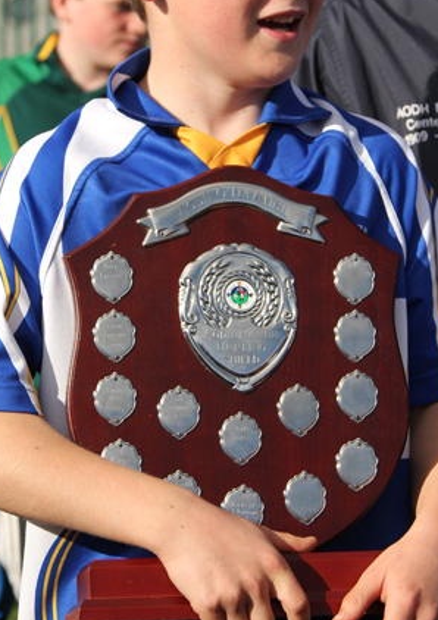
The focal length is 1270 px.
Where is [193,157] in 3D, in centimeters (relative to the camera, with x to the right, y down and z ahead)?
(-4, -22, 186)

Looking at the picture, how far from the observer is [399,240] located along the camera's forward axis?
1855 millimetres

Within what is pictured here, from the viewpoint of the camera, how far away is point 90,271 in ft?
5.54

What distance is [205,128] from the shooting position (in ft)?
6.33

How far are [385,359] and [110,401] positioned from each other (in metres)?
0.38

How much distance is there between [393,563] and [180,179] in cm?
61

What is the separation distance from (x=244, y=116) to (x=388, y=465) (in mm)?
580

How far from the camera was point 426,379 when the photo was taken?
188 centimetres

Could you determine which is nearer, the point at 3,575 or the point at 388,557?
the point at 388,557

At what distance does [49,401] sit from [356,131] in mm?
629

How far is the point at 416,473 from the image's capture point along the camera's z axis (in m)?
1.85

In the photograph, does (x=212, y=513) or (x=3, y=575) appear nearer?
(x=212, y=513)

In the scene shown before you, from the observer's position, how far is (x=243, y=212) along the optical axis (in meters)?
1.73

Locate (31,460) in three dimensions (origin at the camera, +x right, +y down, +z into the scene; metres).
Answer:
(-0.24, 0.19, 1.65)

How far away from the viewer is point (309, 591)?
163 centimetres

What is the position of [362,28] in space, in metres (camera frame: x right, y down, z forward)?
(0.29, -0.58, 2.59)

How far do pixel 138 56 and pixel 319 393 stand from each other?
66 centimetres

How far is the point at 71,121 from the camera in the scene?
6.23 ft

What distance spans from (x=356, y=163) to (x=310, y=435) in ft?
1.42

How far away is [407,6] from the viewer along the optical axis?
102 inches
